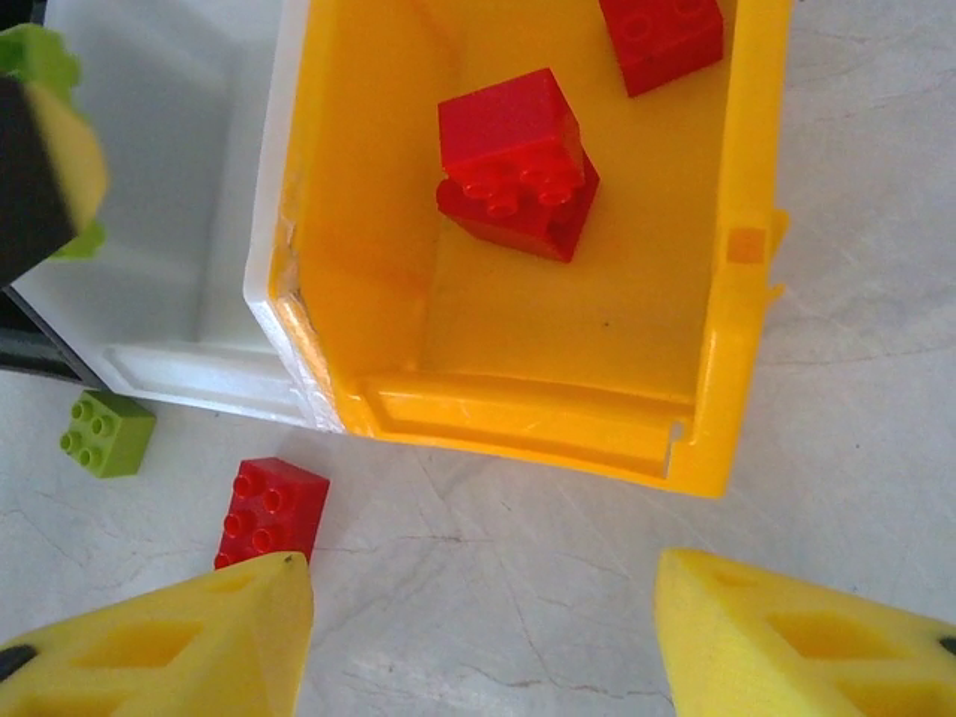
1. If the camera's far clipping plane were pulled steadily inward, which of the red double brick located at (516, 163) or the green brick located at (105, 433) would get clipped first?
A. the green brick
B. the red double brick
A
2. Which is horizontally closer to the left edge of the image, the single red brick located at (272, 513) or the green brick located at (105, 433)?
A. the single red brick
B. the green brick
B
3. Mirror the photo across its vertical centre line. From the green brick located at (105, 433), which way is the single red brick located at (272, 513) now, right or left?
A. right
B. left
B
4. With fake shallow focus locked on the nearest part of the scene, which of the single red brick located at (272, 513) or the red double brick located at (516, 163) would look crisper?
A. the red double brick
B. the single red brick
A
